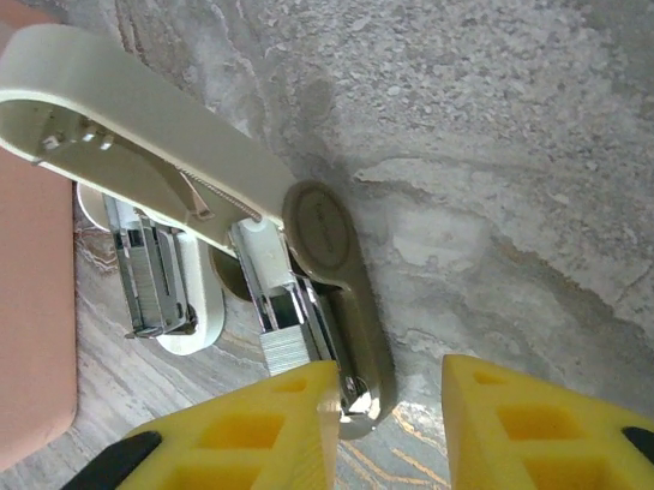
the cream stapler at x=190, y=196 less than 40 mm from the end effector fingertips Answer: no
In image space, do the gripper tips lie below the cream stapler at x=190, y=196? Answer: yes
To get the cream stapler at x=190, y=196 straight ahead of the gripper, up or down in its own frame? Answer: up
